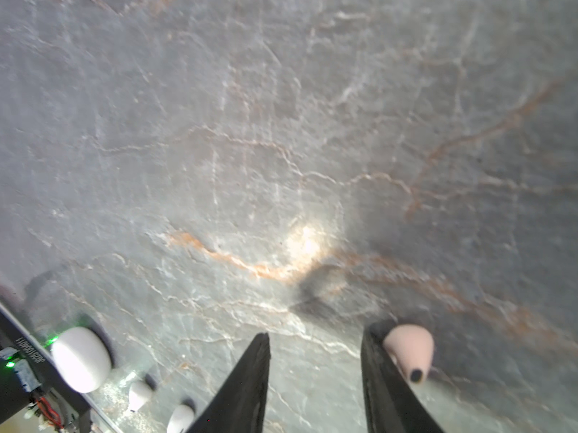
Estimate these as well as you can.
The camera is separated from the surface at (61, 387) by 11.4 inches.
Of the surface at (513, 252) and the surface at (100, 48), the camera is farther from the surface at (100, 48).
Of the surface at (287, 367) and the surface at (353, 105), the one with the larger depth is the surface at (287, 367).
